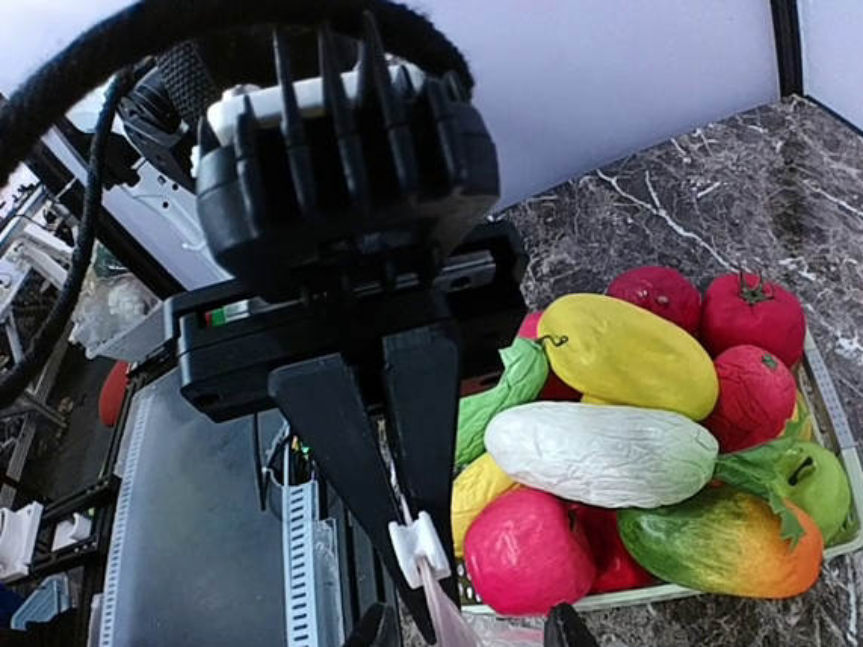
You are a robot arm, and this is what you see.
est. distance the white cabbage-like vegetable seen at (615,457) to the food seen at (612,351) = 6.0 cm.
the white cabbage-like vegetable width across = 5.3 cm.
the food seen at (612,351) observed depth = 27.3 cm.
